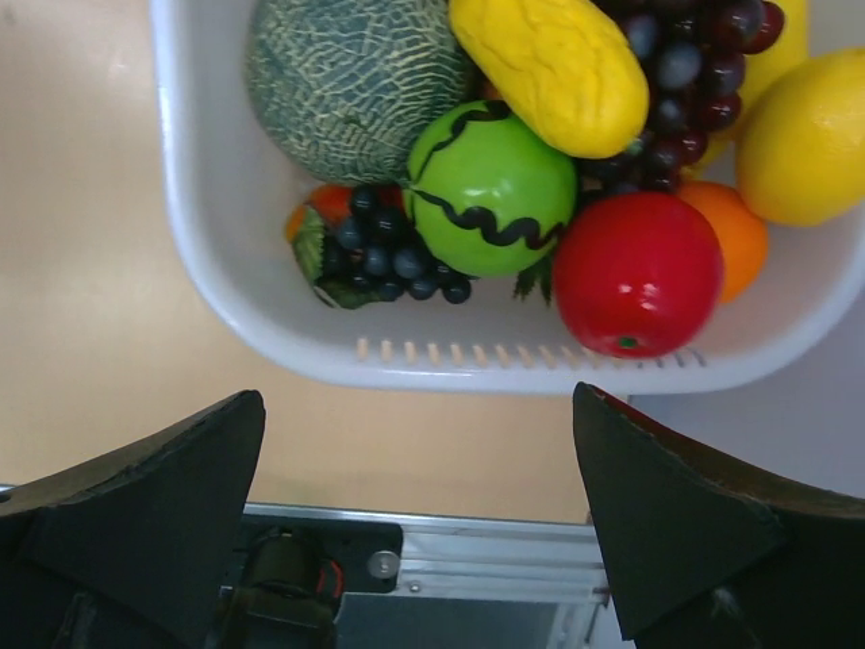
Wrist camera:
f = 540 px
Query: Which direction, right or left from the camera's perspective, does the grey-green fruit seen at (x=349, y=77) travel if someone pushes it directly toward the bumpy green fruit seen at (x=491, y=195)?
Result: right
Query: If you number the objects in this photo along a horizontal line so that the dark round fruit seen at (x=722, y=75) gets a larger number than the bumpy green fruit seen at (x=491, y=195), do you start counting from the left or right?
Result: left
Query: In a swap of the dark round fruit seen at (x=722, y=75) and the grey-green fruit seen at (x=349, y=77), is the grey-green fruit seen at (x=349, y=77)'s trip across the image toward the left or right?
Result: right
